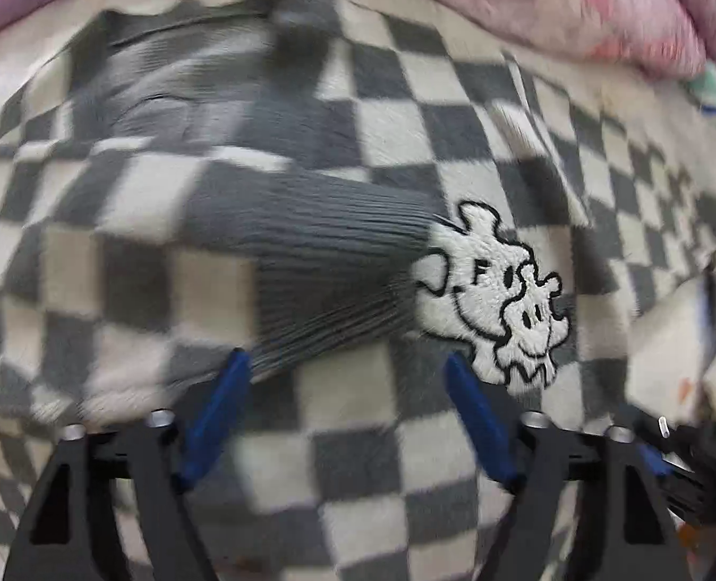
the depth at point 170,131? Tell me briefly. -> Its depth is about 15.5 centimeters.
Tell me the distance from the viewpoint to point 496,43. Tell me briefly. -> About 21.9 centimeters.
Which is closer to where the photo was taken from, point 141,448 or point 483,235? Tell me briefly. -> It's point 141,448.
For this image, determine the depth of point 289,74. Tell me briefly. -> Maybe 16.9 centimeters.
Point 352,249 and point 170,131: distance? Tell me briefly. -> 13.4 centimeters
